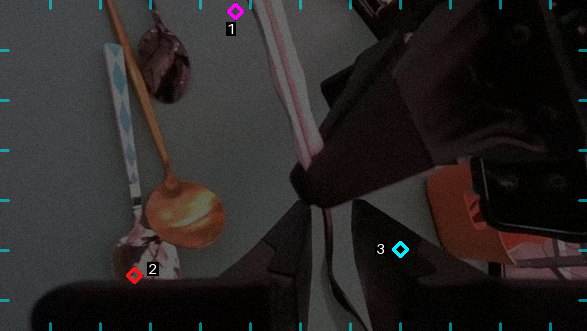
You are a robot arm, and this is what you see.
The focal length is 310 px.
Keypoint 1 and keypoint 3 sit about 30.5 cm from each other.
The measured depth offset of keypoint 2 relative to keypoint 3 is 11.0 cm.
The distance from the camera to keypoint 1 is 31.0 cm.
